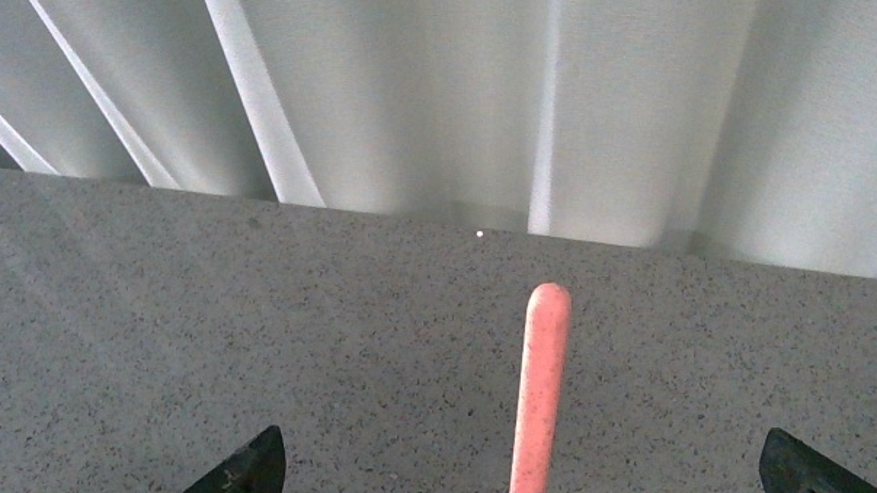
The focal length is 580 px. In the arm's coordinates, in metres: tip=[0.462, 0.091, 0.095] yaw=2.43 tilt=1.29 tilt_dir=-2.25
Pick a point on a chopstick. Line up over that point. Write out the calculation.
Chopstick: at (531, 466)
Where the gripper would land: (512, 481)
Error right in the picture ≈ 0.004 m
Error up in the picture ≈ 0.002 m
Picture right, in the arm's axes = (cos(yaw), sin(yaw)) = (cos(2.43), sin(2.43)) = (-0.757, 0.653)
Picture up, in the arm's axes = (-sin(yaw), cos(yaw)) = (-0.653, -0.757)
Move = error right × picture right + error up × picture up = 0.004 × (-0.757, 0.653) + 0.002 × (-0.653, -0.757) = (-0.004, 0.001) m
Goal = tip + move = (0.462, 0.091) + (-0.004, 0.001) = (0.458, 0.092) m
Length of the move = √((-0.004)² + 0.001²) = 0.004 m
Lined up already (within 0.02 m)? 0.004 < 0.02, so yes
